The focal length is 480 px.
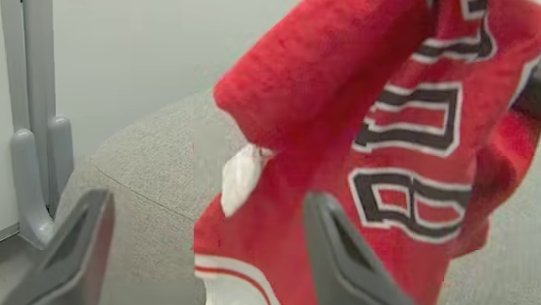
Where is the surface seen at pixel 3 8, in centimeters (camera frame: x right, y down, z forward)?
(-36.4, -20.0, 63.1)

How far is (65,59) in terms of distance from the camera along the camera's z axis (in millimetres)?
747

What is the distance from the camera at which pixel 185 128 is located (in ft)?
1.749

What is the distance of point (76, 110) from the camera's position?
805mm

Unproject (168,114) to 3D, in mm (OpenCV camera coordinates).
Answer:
(-122, -46, 576)

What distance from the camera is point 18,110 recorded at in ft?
2.298

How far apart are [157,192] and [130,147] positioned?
0.082 meters

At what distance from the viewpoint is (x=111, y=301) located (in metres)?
0.458

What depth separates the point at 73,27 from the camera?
742 mm

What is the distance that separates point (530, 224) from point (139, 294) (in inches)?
14.37

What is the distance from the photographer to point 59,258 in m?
0.087

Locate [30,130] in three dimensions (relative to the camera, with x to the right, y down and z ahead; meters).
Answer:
(-0.378, -0.038, 0.722)

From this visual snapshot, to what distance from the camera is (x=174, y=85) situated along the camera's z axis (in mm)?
1010

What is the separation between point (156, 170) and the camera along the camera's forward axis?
1.536ft
